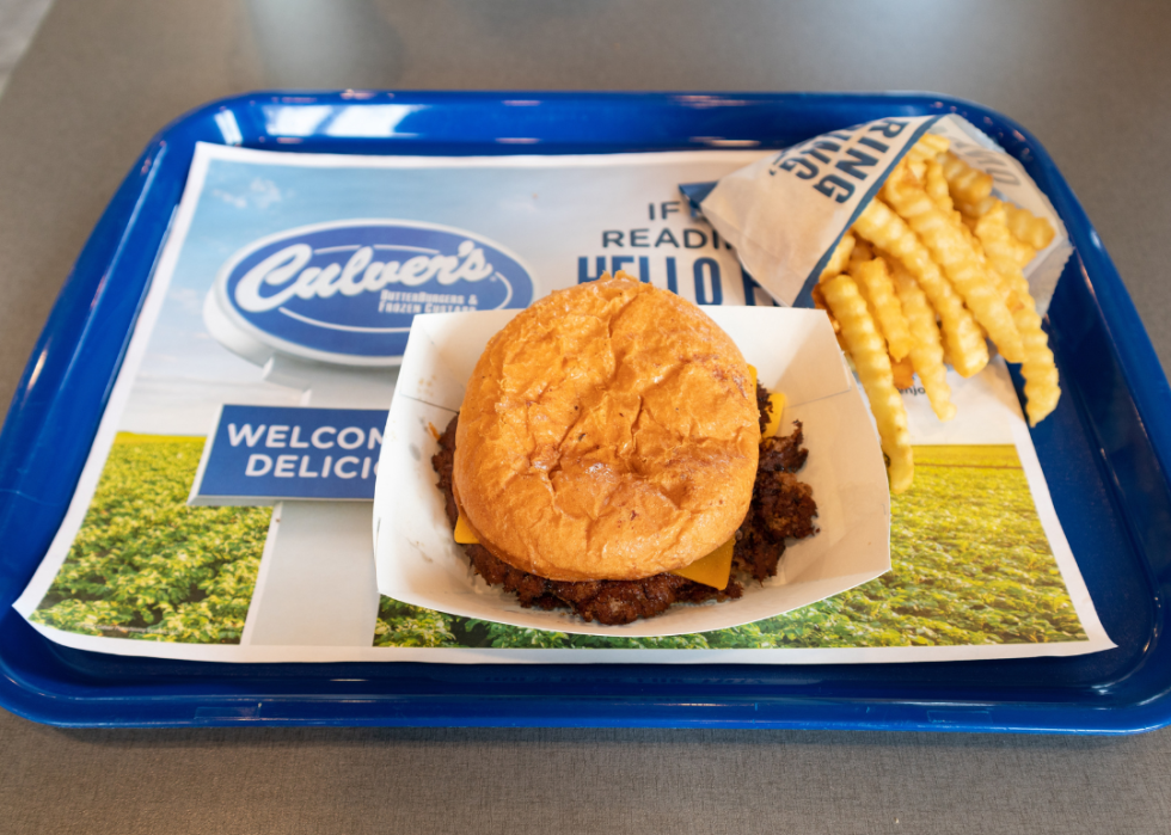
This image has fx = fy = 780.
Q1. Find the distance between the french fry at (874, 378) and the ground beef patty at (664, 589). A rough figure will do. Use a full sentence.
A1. The ground beef patty at (664, 589) lies at a distance from the french fry at (874, 378) of about 11 cm.

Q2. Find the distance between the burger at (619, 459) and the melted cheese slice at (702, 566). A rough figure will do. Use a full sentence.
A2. The melted cheese slice at (702, 566) lies at a distance from the burger at (619, 459) of about 4 cm.

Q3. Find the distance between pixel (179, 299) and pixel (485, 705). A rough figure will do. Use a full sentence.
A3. Pixel (485, 705) lies at a distance from pixel (179, 299) of about 22 cm.

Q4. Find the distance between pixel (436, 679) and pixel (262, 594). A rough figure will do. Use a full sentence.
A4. Pixel (262, 594) lies at a distance from pixel (436, 679) of about 7 cm.

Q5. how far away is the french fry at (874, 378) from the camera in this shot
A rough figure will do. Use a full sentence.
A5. The distance from the camera to the french fry at (874, 378) is 28 cm.

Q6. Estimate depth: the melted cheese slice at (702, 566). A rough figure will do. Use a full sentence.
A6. The camera is separated from the melted cheese slice at (702, 566) by 24 cm.

